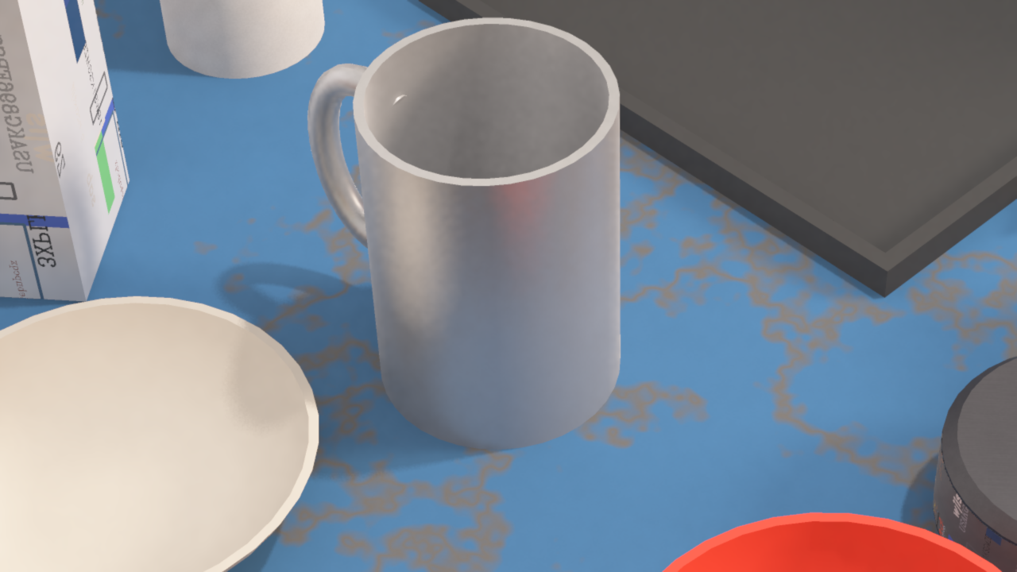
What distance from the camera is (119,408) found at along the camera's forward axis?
716 millimetres

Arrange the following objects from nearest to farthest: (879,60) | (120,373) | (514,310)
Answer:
(514,310) < (120,373) < (879,60)

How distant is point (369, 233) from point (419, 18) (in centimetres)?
20.7

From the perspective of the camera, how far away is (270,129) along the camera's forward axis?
820 mm

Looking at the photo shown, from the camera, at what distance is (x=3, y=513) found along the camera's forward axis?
2.251ft

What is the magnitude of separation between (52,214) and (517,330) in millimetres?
166

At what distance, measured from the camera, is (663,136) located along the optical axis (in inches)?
31.31

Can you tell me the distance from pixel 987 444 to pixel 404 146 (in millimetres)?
197

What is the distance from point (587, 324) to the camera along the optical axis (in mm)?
683

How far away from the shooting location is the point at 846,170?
78.8 cm

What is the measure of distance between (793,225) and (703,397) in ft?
0.26

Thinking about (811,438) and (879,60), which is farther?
(879,60)

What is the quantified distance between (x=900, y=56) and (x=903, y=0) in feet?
0.11

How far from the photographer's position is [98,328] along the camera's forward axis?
721mm

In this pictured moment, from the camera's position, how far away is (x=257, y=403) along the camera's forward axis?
0.70m

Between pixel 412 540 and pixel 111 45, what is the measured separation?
0.901ft

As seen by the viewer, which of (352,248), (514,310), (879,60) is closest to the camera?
(514,310)

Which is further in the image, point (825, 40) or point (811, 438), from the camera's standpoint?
point (825, 40)

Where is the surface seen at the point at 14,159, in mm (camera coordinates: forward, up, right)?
(716, 40, -155)

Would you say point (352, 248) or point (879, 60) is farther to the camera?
point (879, 60)

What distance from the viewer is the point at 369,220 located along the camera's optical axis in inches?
26.41

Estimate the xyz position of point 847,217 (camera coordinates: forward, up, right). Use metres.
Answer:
(0.771, 0.023, 0.115)

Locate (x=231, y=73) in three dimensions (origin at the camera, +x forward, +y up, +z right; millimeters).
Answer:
(841, 78, -102)
